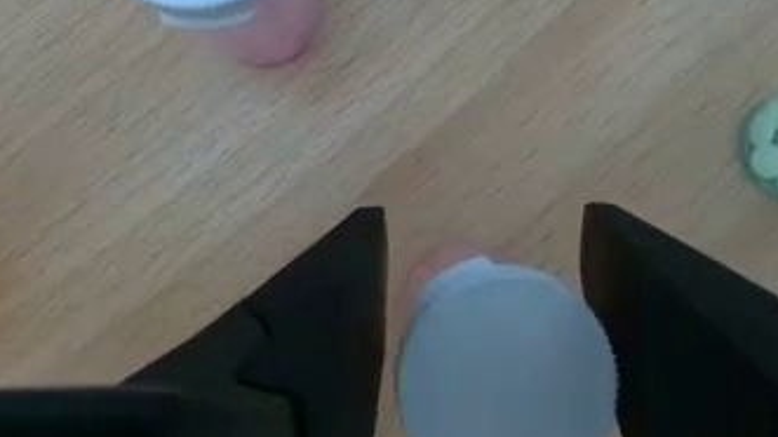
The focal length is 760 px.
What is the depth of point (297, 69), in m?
0.15
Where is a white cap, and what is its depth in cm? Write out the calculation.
Position in the image: (506, 384)
Endpoints: (398, 359), (615, 401)
Span in the image = √((615 − 398)² + (401 − 359)²) = 221 px
Physical span ≈ 2.6 cm
Depth = focal length × physical span / span in the image = 760 × 2.6 / 221 = 8.9 cm
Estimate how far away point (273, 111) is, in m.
0.15
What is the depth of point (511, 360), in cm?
8.8
